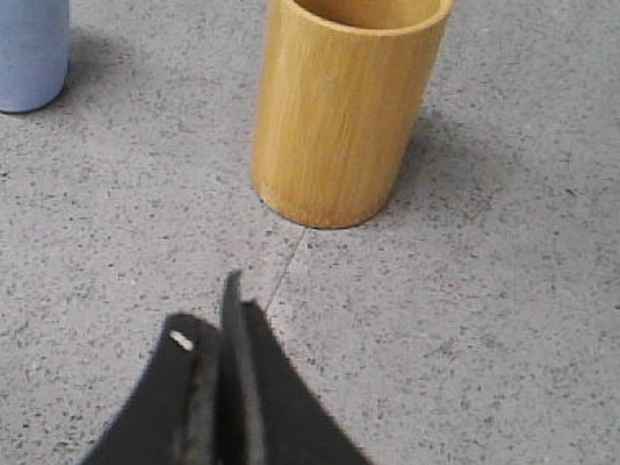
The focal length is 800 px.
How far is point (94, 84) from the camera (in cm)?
50.5
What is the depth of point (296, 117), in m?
0.377
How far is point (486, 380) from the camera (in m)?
0.369
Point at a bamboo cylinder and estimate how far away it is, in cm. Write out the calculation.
Position in the image: (360, 5)
Opposite edges: (265, 54), (419, 105)
Apparent span = √((419 - 265)² + (105 - 54)²) = 162 px
Physical span ≈ 7.6 cm
Depth = focal length × physical span / apparent span = 800 × 7.6 / 162 = 37.5 cm
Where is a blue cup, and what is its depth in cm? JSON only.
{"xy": [4, 18], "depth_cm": 42.0}
